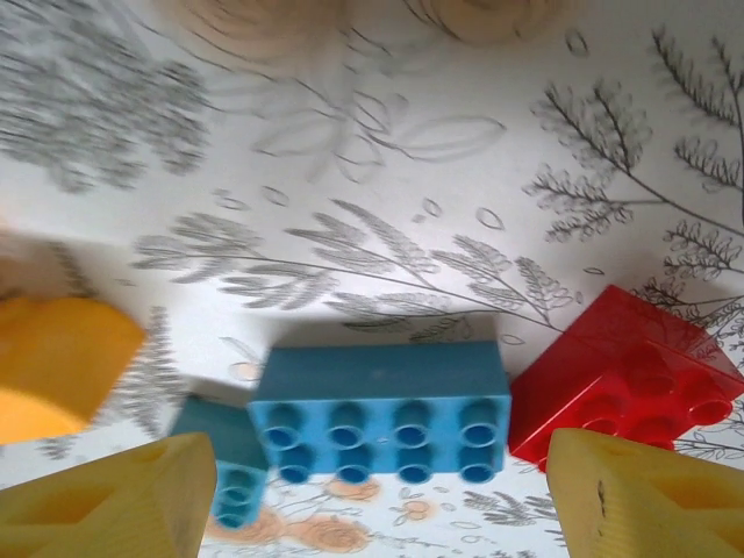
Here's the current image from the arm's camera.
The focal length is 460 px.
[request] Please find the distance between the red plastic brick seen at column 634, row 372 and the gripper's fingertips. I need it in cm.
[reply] 5.7
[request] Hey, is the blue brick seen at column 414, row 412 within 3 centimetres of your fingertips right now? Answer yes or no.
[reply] yes
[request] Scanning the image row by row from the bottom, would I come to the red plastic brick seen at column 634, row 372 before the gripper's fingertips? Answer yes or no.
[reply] no
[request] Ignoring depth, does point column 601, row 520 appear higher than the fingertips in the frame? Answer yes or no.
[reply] no
